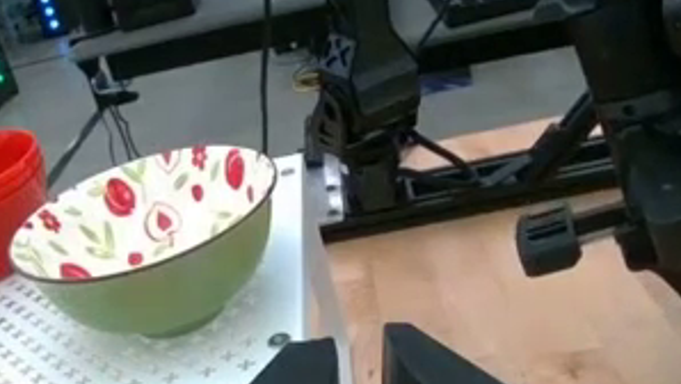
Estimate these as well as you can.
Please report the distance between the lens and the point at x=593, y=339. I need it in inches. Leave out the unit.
20.0
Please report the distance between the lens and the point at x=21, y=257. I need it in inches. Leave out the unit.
11.9
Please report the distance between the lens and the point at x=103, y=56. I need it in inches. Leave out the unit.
41.0
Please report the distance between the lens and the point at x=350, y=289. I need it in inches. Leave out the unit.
24.2
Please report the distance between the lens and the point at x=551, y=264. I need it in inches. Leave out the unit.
16.6
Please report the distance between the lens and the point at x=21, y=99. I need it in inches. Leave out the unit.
194.7
